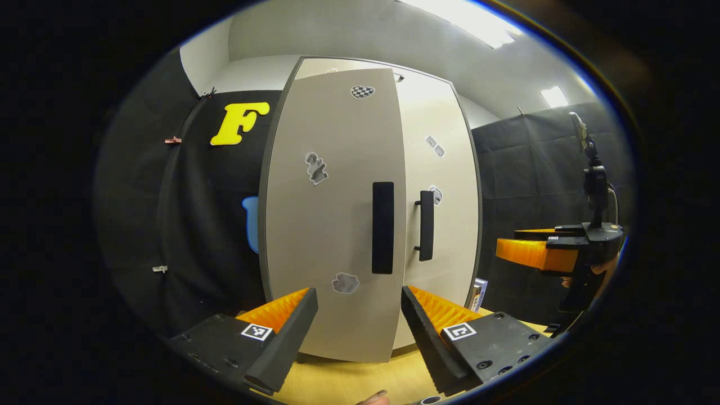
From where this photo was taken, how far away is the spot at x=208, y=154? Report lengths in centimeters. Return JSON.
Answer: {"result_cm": 62.5}
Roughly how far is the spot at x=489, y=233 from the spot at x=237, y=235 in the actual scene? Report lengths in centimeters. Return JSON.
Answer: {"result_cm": 147.5}
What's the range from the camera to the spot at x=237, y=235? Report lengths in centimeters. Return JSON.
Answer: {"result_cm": 68.7}
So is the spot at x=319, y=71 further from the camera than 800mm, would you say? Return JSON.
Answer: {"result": false}
